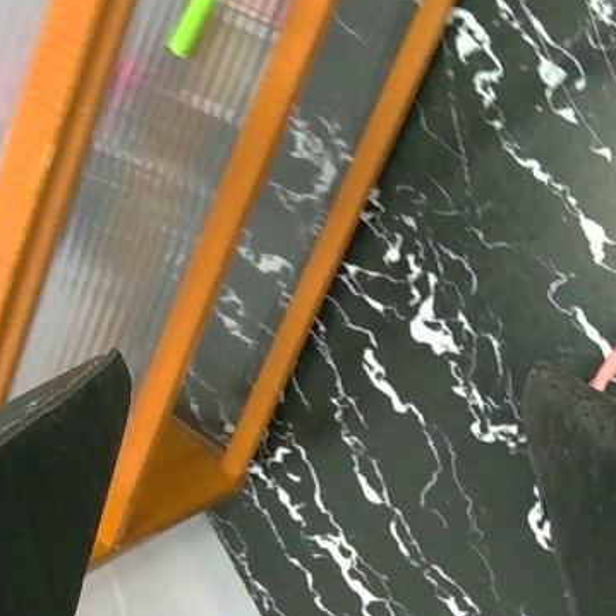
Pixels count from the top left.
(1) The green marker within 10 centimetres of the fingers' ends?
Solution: no
